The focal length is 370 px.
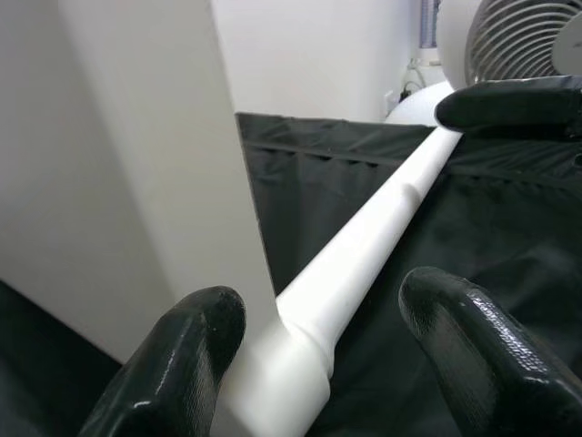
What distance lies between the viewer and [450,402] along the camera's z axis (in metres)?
0.079

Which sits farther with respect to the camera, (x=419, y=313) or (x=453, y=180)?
(x=453, y=180)

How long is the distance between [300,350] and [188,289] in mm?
46

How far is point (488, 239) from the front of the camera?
0.646ft

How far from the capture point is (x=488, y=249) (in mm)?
191

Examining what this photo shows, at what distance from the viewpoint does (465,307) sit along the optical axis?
73 mm

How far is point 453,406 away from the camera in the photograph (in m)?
0.078

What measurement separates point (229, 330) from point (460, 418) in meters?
0.053

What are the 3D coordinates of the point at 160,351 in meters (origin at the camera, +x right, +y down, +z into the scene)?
(-0.024, 0.024, 0.066)

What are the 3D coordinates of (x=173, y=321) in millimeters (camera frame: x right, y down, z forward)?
(-24, 21, 73)

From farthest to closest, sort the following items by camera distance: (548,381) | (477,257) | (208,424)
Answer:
1. (477,257)
2. (208,424)
3. (548,381)

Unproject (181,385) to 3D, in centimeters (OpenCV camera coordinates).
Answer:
(-2.0, 2.9, 6.3)

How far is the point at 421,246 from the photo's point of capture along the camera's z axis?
0.657 ft

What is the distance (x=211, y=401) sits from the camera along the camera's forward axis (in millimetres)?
79

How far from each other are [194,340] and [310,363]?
0.212 feet

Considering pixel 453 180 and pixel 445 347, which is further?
pixel 453 180

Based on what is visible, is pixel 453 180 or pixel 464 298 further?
pixel 453 180

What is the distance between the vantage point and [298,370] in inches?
4.75

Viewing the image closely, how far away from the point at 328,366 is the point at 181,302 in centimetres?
7.2

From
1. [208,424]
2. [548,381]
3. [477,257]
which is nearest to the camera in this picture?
[548,381]

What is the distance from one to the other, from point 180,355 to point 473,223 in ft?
0.618

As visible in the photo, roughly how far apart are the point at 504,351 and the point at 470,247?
145mm

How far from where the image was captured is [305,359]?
0.405 feet
